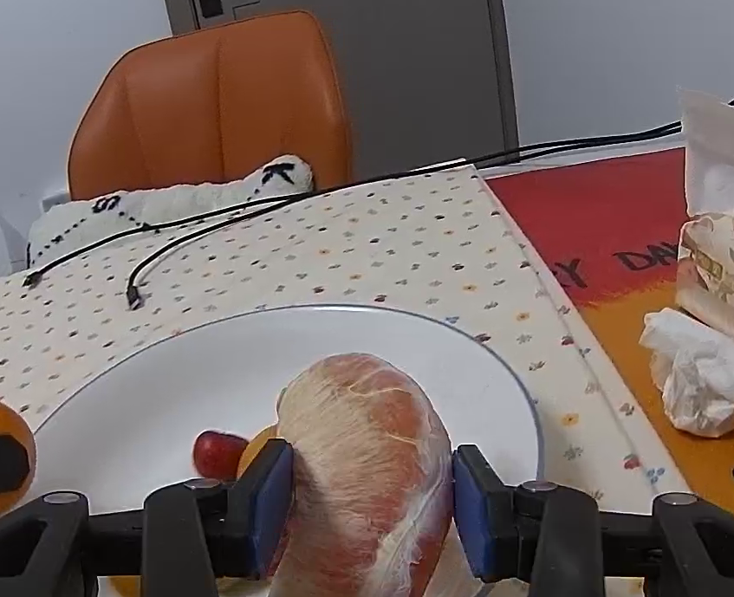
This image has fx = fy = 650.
Prompt: What is the depth value of the surface at (250, 257) in meters? Just the number.
Response: 0.473

Prompt: From where this photo was taken, how far away is the surface at (135, 479) in meters? Just the number.
Response: 0.260

Prompt: Depth order question: does the surface at (581, 510) come after the surface at (341, 278) going away from the camera?
Response: nope

Prompt: I want to know how far the surface at (703, 463) is from the camera. (in meters) Just the number.
Response: 0.223

Prompt: farther from camera: the surface at (542, 392) or the surface at (81, 577)?
Response: surface at (542, 392)

Prompt: Please estimate how far the surface at (581, 510) lies from the surface at (542, 392). (in meters) Just the number.
Response: 0.191

